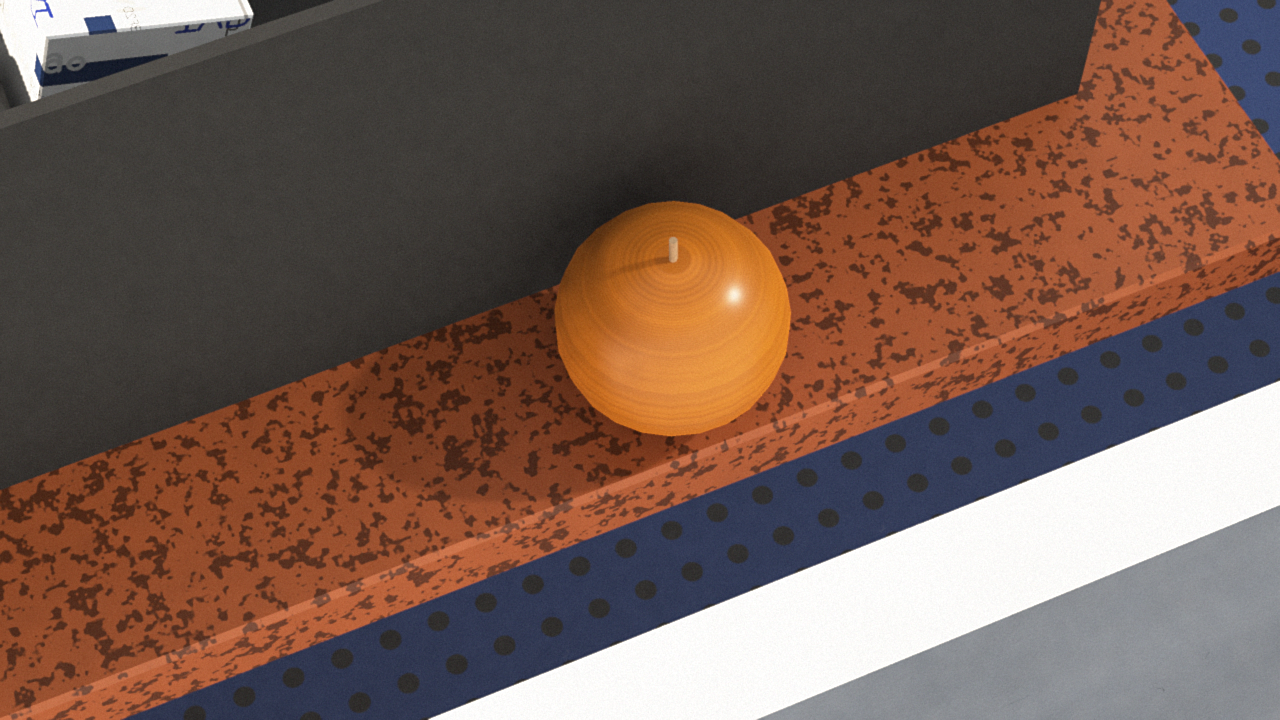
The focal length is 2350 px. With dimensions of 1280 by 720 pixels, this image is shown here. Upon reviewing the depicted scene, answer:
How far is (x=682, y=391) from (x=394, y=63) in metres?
0.135

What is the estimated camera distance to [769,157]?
782 mm

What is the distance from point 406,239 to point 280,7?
0.159 metres

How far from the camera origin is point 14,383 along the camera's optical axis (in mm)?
710

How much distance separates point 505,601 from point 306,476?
0.682 m

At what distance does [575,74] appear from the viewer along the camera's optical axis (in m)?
0.701

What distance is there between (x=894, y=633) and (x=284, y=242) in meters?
0.378

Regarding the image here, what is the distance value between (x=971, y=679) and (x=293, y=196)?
1.170 feet

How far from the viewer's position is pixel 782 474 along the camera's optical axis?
147.1 centimetres

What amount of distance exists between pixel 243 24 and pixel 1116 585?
0.464 metres

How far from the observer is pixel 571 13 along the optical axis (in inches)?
26.63

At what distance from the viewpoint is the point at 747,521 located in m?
1.455

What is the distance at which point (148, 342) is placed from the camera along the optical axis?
0.721 m

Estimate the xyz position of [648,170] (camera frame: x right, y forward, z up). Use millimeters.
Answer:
(3, 759, 61)

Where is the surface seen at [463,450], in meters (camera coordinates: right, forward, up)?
(-0.057, 0.760, -0.029)

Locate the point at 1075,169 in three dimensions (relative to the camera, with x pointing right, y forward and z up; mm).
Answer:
(151, 815, 66)

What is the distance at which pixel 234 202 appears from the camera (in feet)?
2.239

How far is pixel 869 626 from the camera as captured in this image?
1.212 feet
